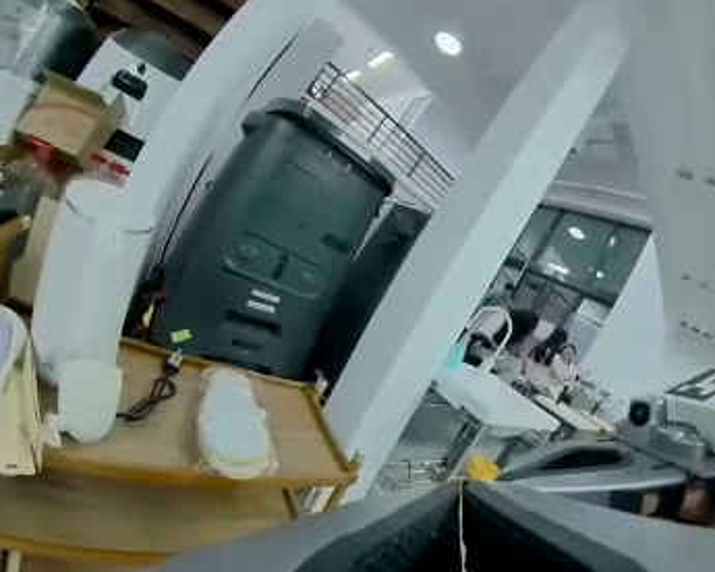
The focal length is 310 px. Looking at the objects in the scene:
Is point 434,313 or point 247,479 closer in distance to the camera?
point 247,479

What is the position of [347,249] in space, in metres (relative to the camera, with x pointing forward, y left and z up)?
(1.213, 0.040, 0.136)

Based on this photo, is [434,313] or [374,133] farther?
[374,133]

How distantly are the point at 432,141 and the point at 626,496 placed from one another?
658.0cm

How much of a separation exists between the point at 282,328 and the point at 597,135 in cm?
555.6

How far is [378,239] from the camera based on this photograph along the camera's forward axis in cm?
156.7

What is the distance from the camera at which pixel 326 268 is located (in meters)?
1.192

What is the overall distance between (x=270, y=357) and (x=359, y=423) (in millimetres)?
420

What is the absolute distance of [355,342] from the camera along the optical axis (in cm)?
145.1

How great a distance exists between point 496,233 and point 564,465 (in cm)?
94.7

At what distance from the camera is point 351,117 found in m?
5.548

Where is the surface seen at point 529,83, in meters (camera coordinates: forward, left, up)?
(1.036, -0.614, 0.842)

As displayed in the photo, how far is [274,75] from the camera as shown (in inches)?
75.58

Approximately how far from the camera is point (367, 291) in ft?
4.955

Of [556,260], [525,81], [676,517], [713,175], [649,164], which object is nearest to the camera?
[676,517]

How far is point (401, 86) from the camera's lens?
204.40 inches

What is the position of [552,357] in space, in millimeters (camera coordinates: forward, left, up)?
(3144, -2284, -822)

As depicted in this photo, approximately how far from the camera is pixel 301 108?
0.948 meters

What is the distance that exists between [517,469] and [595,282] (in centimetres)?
692.7

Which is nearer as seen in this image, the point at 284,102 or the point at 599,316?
the point at 284,102

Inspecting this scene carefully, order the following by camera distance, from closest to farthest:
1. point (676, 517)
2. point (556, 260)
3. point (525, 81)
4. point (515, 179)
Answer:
point (676, 517) → point (515, 179) → point (525, 81) → point (556, 260)

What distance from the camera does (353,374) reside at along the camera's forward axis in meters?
1.138

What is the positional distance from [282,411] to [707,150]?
2824 millimetres
